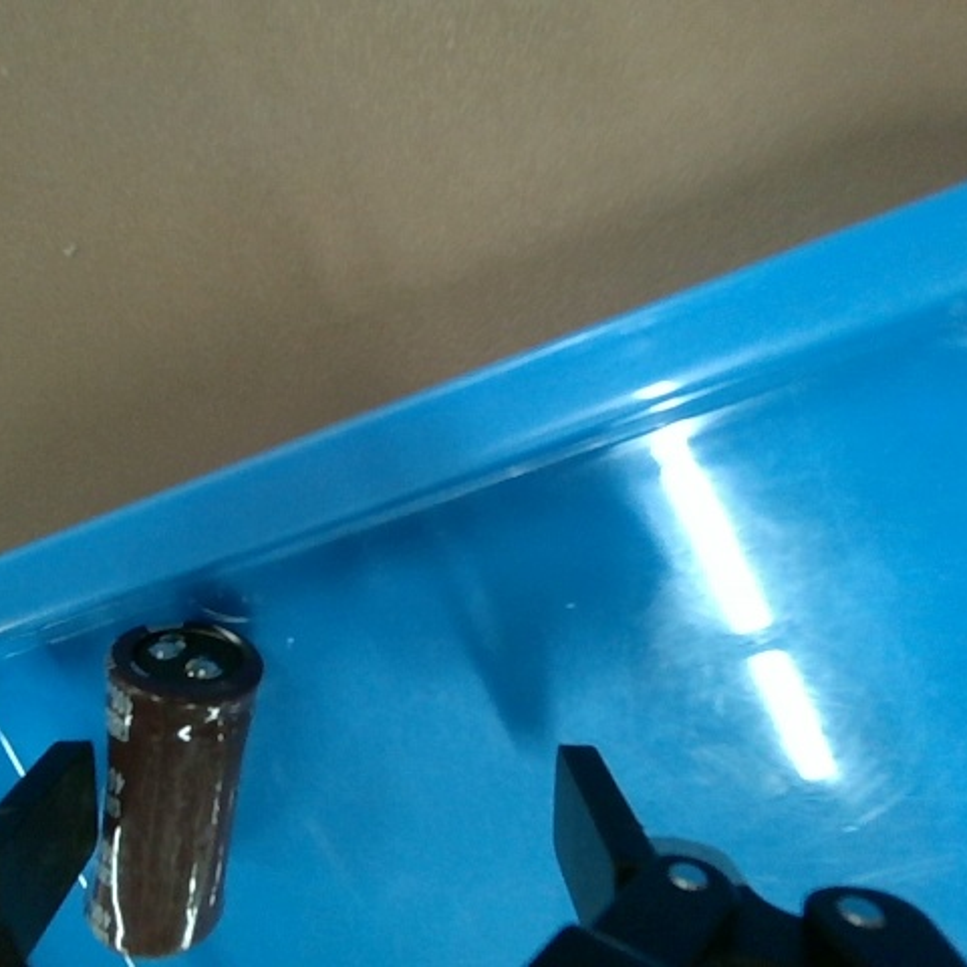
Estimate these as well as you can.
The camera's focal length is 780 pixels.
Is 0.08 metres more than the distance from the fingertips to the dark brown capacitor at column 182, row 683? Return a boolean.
true
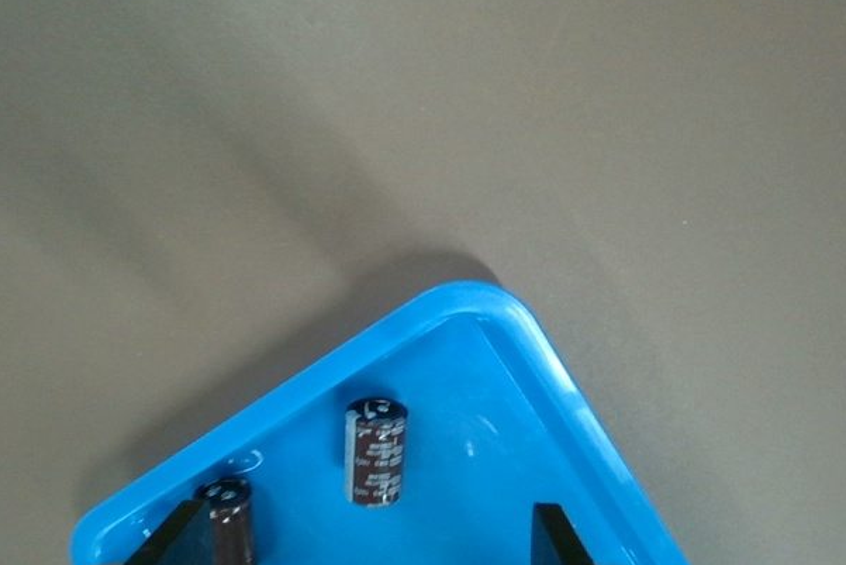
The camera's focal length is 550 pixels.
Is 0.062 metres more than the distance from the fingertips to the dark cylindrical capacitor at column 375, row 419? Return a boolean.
false
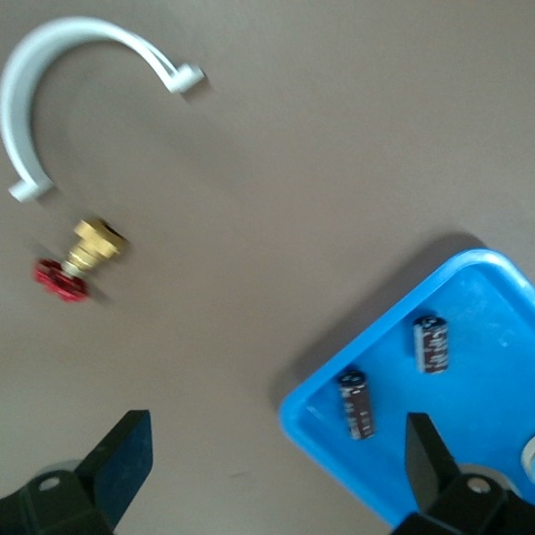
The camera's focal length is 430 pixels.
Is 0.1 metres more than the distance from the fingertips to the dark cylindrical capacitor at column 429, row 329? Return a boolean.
false
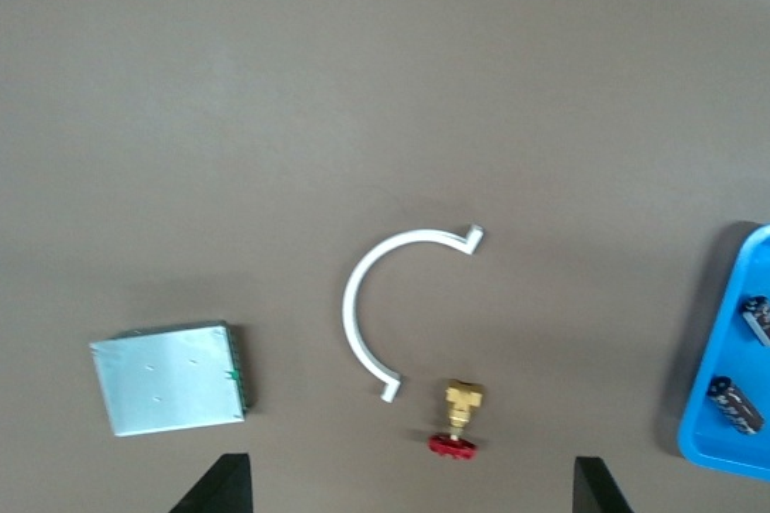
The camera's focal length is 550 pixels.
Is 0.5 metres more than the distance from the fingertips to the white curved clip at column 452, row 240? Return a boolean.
true
